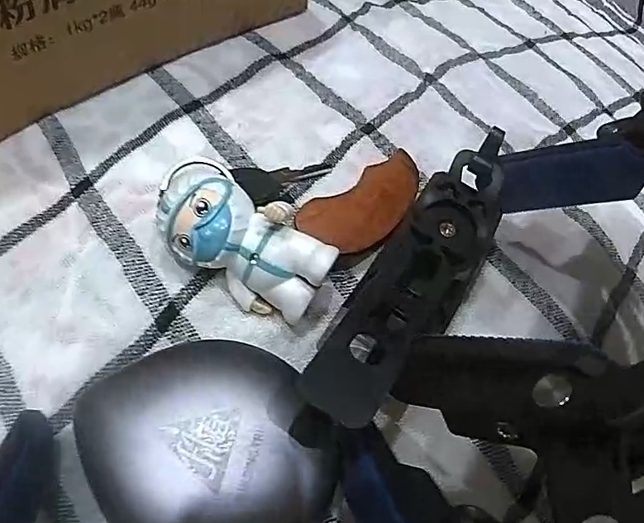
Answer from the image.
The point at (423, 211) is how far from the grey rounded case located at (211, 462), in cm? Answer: 8.3 cm
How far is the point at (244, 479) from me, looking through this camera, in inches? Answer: 3.6 in
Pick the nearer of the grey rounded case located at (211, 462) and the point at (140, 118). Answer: the grey rounded case located at (211, 462)
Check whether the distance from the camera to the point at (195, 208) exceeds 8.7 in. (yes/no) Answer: no
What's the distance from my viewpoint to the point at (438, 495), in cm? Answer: 8.6 cm
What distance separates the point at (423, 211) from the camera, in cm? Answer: 13.5 cm
